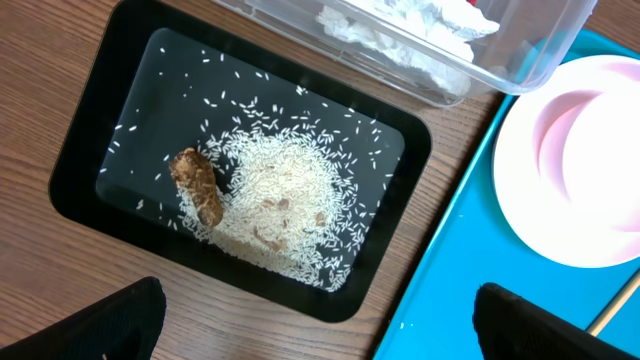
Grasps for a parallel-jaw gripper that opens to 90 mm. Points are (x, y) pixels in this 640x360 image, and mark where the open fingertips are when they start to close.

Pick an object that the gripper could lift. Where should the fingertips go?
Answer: [[183, 201], [228, 168]]

